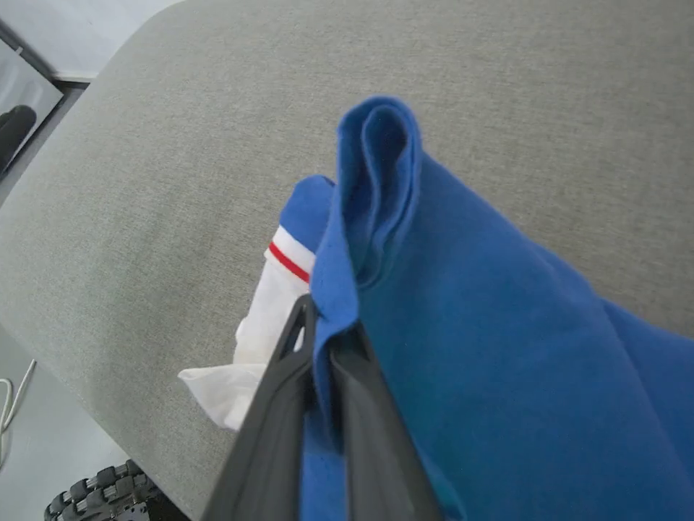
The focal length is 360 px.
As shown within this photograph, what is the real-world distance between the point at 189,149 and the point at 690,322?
12.98 inches

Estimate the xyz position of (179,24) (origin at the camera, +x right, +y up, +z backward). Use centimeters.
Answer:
(-20.6, 29.1, -41.8)

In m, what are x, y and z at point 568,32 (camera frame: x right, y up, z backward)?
(0.143, 0.147, -0.231)

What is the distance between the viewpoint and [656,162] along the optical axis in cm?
17.8

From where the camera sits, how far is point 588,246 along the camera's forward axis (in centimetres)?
17.2

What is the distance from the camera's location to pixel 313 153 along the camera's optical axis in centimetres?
24.7

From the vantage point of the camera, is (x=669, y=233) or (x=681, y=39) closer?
(x=669, y=233)

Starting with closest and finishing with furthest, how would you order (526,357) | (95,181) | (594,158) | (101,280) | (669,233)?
(526,357), (669,233), (594,158), (101,280), (95,181)

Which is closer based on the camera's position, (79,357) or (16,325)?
(79,357)

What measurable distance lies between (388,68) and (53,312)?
1.098ft

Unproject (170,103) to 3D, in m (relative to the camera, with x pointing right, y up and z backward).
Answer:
(-0.171, 0.152, -0.332)

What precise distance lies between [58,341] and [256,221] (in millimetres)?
198

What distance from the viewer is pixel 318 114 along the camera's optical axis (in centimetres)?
26.2

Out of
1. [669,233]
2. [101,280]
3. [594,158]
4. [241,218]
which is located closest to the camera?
[669,233]

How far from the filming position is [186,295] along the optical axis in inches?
9.55

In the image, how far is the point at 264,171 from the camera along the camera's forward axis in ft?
0.831

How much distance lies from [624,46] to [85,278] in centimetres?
41.6

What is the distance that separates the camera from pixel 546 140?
0.199m

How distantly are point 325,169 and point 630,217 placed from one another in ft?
0.543

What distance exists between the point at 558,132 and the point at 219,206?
21.8 centimetres

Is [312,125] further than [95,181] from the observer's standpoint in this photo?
No

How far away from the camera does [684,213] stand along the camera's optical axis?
0.545 feet

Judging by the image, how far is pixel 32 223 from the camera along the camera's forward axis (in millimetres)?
340
